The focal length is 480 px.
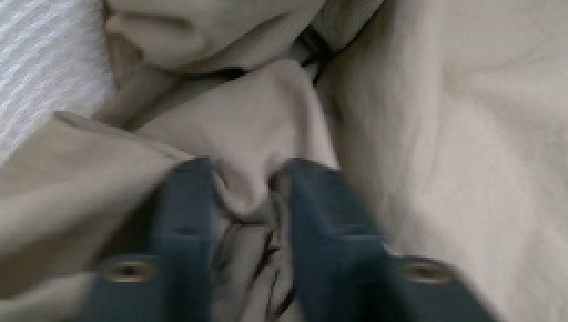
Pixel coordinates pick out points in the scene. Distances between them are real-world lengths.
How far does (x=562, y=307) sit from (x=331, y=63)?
91mm

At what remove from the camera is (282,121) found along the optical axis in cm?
11.7

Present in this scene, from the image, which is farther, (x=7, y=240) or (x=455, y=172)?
(x=455, y=172)

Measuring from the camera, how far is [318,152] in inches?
4.52

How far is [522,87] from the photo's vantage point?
0.15 meters

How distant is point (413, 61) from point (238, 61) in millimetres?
47

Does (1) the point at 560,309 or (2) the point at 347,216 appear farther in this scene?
(1) the point at 560,309

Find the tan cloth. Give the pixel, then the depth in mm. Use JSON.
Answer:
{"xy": [254, 156], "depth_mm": 110}

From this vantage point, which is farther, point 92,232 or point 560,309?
point 560,309

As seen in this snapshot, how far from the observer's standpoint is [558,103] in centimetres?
15.2

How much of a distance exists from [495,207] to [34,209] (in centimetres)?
11.7

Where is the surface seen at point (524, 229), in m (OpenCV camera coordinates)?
(0.066, 0.019, 0.141)

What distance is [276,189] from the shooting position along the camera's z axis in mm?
108

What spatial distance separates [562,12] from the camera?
0.560ft

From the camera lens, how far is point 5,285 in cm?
8.1

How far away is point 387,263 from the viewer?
0.245ft

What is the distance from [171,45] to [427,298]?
84 millimetres

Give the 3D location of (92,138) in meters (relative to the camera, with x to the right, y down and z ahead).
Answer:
(-0.043, -0.005, 0.104)
